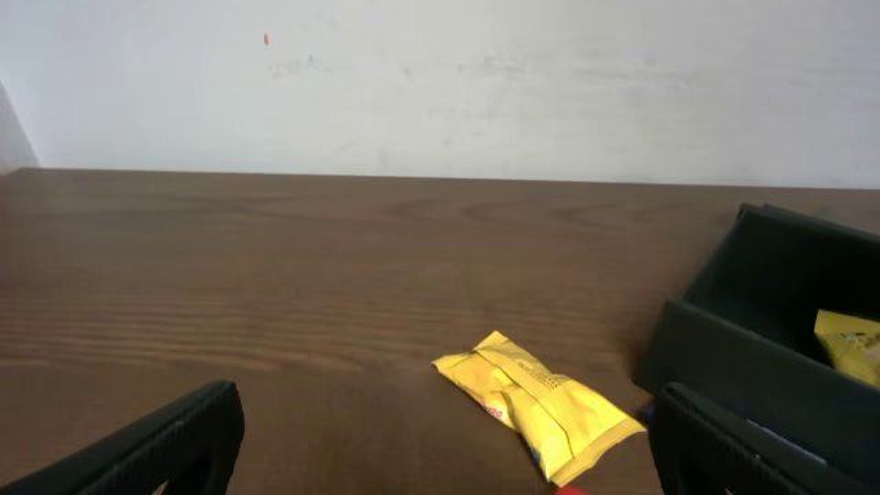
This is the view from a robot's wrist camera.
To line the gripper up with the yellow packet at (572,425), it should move 2.9 in right and 5.1 in down.
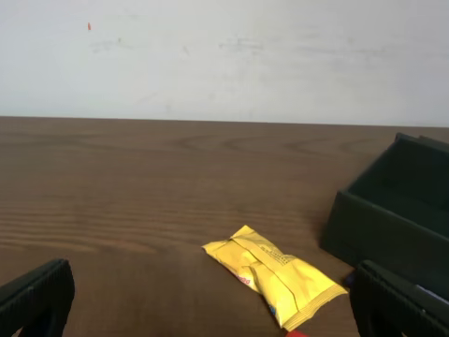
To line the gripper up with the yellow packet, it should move 2.9 in right and 5.1 in down.
